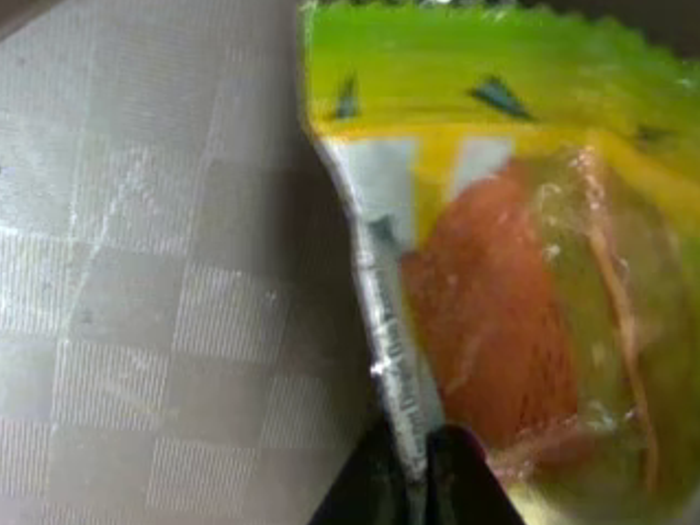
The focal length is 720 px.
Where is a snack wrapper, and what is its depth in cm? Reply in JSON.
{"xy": [617, 231], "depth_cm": 8.4}
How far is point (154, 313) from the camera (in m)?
0.082
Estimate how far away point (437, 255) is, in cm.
8.3
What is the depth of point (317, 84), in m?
0.073
